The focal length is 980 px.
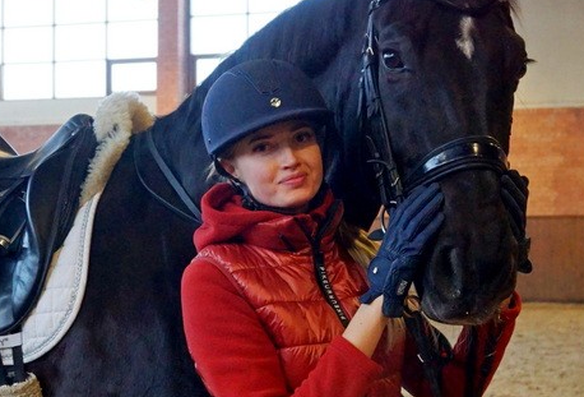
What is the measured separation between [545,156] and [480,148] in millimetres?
13925

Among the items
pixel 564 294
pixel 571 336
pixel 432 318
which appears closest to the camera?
pixel 432 318

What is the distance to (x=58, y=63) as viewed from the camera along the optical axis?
16.9 meters

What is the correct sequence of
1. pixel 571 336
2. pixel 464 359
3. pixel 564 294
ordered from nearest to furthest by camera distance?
pixel 464 359
pixel 571 336
pixel 564 294

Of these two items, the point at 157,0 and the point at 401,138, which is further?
the point at 157,0

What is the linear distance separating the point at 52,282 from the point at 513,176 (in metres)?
0.89

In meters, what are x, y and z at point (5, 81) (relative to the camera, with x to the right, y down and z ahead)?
(-5.10, -2.09, 17.15)

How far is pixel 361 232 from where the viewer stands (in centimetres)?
178

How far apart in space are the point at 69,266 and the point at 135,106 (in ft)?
1.44

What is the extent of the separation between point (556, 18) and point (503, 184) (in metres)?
14.2

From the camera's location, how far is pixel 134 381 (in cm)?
174

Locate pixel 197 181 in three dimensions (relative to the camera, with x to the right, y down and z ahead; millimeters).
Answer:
(-185, -32, 1895)

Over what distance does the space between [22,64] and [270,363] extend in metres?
16.5

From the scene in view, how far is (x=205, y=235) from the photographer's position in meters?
1.51

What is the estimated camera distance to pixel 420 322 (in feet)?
4.95

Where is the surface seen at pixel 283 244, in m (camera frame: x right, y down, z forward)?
(-0.01, 0.07, 1.51)

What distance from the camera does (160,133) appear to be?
80.2 inches

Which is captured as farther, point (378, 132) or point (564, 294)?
point (564, 294)

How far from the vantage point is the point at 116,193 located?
1968mm

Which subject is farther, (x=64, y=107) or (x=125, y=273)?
(x=64, y=107)

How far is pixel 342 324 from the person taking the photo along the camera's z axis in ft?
4.89

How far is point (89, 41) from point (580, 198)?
8409mm

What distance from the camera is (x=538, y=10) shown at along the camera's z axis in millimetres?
14973
